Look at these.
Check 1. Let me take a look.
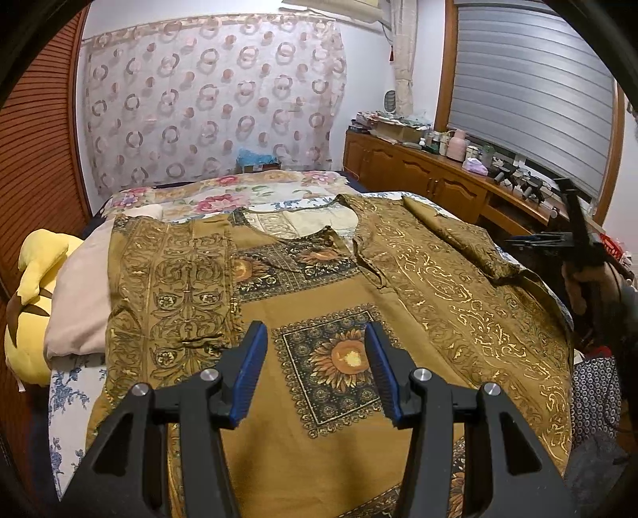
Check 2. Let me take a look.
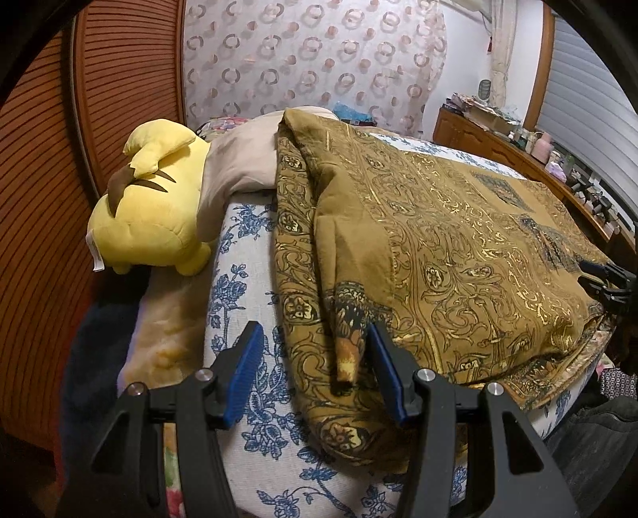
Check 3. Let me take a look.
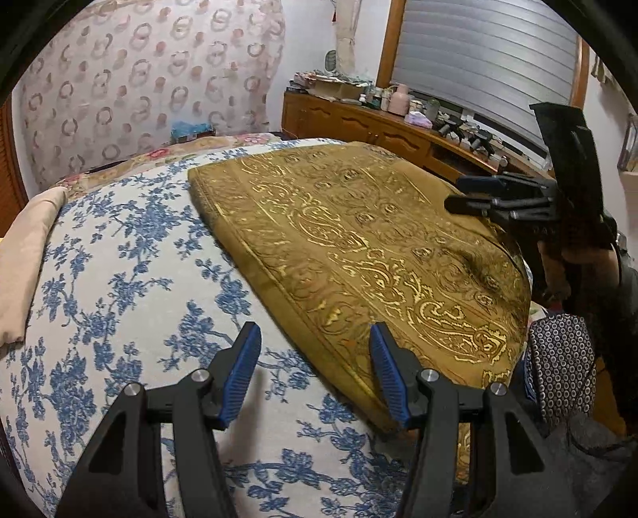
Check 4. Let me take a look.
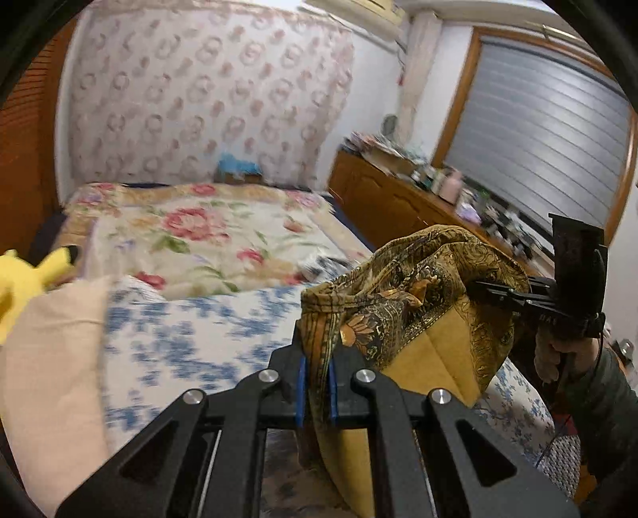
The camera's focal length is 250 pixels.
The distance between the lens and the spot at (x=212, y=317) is 10 inches.
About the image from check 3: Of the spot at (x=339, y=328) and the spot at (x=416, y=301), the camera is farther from the spot at (x=416, y=301).
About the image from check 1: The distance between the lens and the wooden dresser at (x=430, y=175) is 54 inches.
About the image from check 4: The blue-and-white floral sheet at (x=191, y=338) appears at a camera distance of 9 inches.
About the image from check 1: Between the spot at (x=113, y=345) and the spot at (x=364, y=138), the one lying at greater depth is the spot at (x=364, y=138).
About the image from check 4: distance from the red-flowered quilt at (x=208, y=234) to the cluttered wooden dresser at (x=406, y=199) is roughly 47 inches
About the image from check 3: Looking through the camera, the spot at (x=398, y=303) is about 6 inches away.
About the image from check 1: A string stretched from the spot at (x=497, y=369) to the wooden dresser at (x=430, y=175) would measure 58 inches.
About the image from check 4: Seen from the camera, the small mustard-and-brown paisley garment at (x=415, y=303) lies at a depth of 7 inches.
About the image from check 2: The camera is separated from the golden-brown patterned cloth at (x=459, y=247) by 6 inches.
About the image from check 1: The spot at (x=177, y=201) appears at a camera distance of 41 inches.
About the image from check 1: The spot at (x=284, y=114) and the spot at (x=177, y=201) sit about 50 inches from each other.
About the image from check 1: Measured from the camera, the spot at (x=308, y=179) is 53 inches away.
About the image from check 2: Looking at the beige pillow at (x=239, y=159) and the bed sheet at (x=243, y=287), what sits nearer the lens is the bed sheet.
